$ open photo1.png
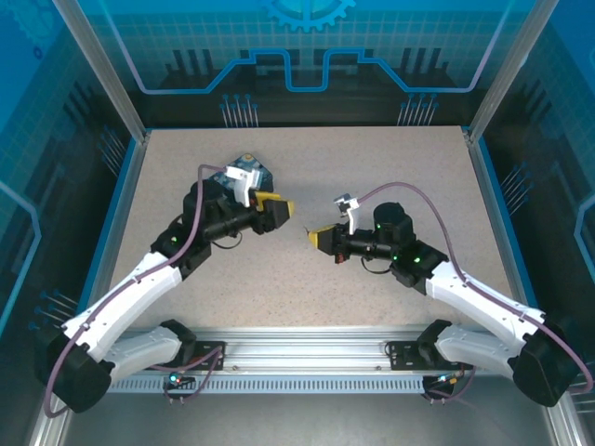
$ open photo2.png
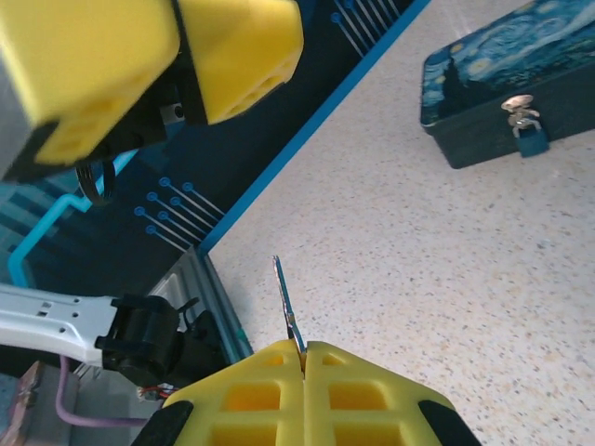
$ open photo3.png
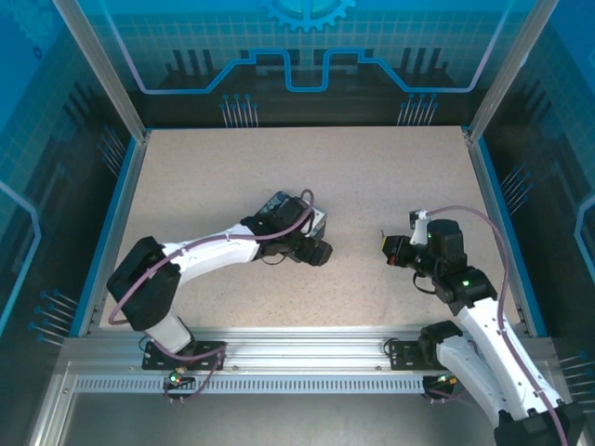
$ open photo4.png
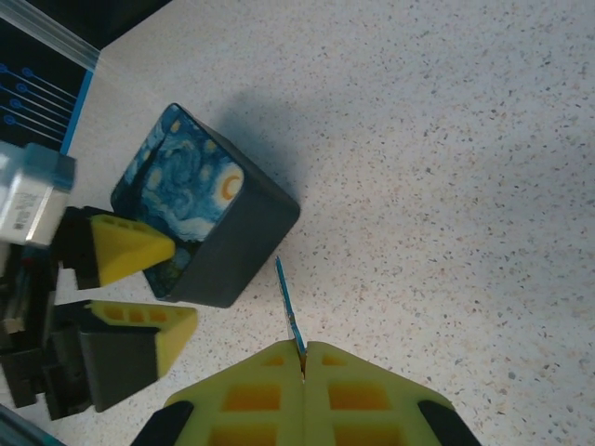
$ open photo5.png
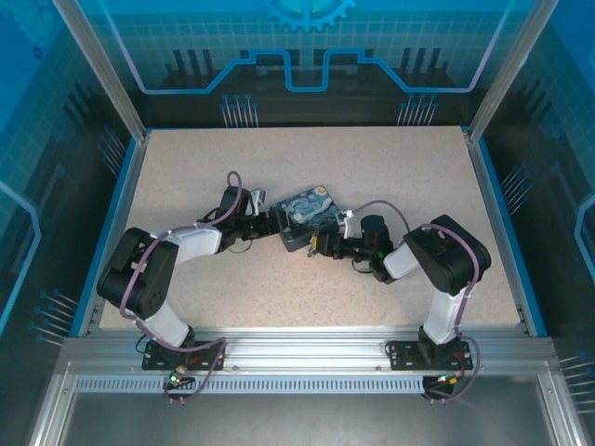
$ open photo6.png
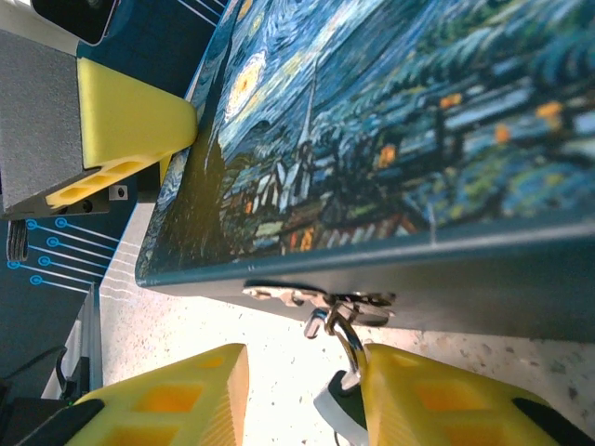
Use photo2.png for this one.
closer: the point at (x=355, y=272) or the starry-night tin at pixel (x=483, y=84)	the starry-night tin at pixel (x=483, y=84)
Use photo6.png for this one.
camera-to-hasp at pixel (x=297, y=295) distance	2.9 inches
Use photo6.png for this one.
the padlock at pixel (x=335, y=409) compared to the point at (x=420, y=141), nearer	the point at (x=420, y=141)
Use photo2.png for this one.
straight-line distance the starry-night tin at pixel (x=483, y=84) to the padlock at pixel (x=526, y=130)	2.3 inches
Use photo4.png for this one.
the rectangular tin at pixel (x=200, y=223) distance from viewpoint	11.3 inches
